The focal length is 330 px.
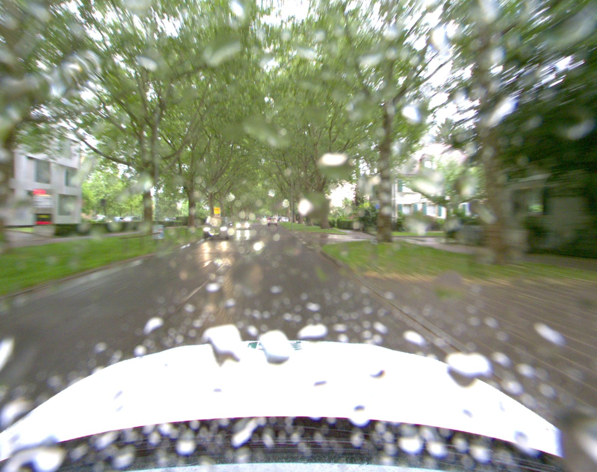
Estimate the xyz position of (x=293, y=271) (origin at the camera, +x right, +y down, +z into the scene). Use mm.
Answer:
(-177, 954, 9219)

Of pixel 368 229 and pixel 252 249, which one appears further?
pixel 368 229

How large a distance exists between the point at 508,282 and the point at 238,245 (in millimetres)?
12463

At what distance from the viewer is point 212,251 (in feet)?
46.7

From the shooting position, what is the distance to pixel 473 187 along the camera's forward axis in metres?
28.7

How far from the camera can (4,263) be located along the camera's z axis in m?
8.71

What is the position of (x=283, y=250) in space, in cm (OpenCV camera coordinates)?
(-78, 61, 1518)

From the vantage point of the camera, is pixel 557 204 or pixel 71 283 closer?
pixel 71 283

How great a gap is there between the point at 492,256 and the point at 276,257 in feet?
22.1

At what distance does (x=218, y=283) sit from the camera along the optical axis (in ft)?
24.9

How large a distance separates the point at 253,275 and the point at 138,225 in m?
30.5

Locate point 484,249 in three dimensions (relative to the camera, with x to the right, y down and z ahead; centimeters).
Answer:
(534, 35, 1014)

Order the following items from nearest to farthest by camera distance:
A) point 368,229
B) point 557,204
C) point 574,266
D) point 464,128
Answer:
1. point 574,266
2. point 464,128
3. point 557,204
4. point 368,229

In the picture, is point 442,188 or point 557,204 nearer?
point 557,204

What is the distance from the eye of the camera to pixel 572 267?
9.99 m

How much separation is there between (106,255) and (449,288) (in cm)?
1144

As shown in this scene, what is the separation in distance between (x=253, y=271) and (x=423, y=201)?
3049 centimetres

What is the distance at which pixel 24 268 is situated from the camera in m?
8.31

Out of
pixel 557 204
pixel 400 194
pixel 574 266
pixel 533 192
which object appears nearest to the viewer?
pixel 574 266

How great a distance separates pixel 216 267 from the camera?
9.73 metres

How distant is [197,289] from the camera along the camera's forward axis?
22.5 feet

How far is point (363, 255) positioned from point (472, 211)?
118 ft

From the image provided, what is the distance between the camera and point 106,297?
6048 millimetres
